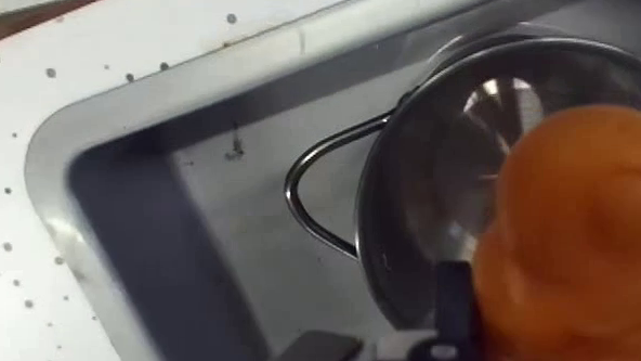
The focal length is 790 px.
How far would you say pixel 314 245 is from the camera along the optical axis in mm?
336

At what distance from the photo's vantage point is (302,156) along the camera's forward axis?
302 mm

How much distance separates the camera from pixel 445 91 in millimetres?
264

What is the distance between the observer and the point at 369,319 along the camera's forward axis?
0.339m

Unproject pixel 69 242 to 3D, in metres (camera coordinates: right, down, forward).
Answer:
(-0.087, 0.022, 0.294)

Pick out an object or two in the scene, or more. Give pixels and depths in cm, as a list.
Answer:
- shiny steel pot [427,159]: 27.3 cm
- grey sink basin [220,226]: 34.6 cm

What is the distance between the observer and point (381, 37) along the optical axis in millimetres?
256

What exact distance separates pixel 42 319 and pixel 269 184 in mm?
98

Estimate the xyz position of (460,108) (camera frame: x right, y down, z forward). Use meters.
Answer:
(0.047, -0.024, 0.266)

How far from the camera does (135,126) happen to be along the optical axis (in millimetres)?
276

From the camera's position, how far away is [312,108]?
0.318 m

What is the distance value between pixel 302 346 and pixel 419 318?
0.557ft

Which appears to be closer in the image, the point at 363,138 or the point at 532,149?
the point at 532,149

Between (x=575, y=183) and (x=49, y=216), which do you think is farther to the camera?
(x=49, y=216)

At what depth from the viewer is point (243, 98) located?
327 millimetres

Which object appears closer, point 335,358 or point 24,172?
point 335,358

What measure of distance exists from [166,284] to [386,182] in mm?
100

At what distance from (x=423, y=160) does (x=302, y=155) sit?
51mm
